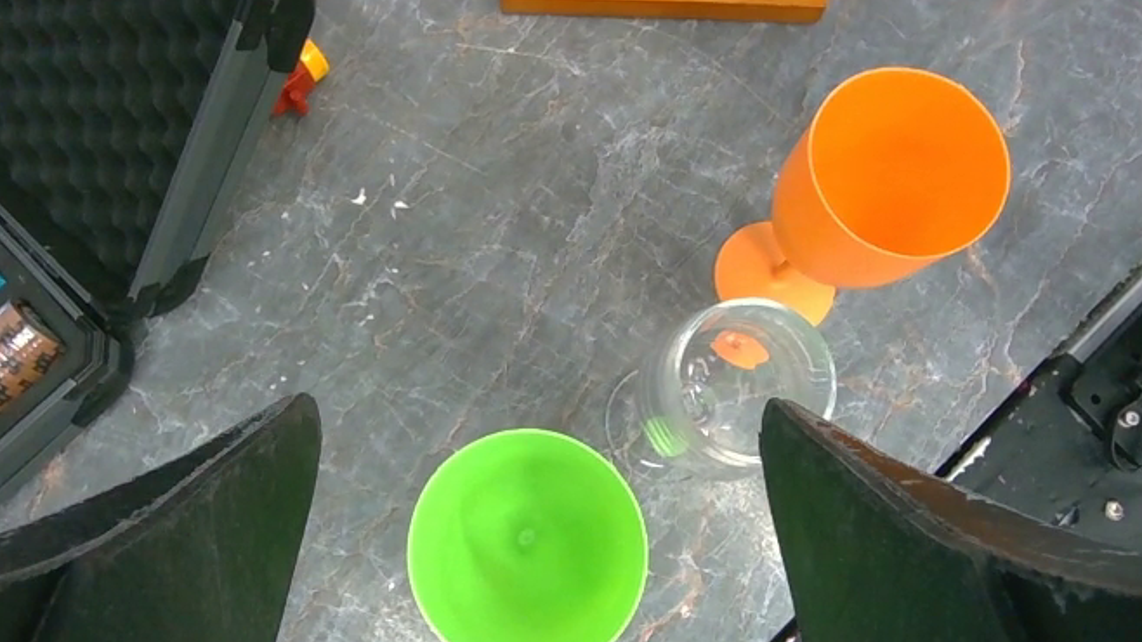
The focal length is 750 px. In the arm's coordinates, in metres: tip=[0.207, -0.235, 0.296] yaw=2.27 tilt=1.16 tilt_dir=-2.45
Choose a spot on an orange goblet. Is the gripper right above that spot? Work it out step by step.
Orange goblet: at (896, 169)
Where the gripper would land: (537, 485)
Offset right in the image ~ 0.165 m
Offset up in the image ~ 0.141 m
Image right, in the arm's axes = (cos(yaw), sin(yaw)) = (cos(2.27), sin(2.27)) = (-0.644, 0.765)
Image up, in the arm's axes = (-sin(yaw), cos(yaw)) = (-0.765, -0.644)
Move = offset right * image right + offset up * image up = 0.165 * (-0.644, 0.765) + 0.141 * (-0.765, -0.644) = (-0.214, 0.035) m
Goal = tip + move = (0.207, -0.235) + (-0.214, 0.035) = (-0.007, -0.200) m
Length of the move = sqrt((-0.214)**2 + 0.035**2) = 0.217 m
Lined up (within 0.02 m)? 0.217 >= 0.02, so no
